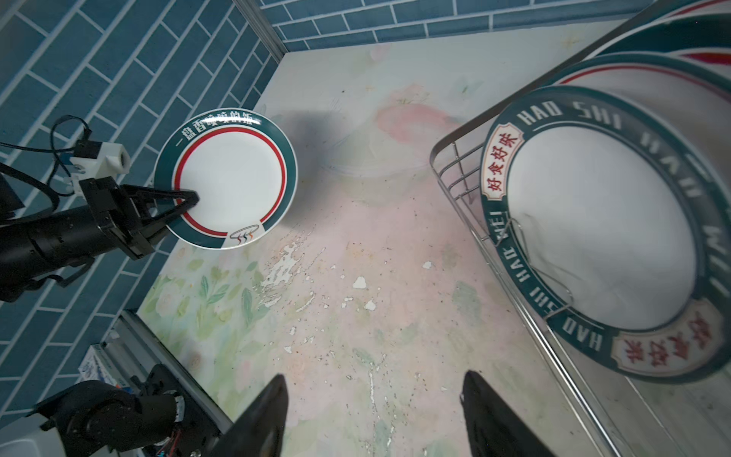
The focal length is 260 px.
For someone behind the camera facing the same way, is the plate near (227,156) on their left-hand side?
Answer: yes
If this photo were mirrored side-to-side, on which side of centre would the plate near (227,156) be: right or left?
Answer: right
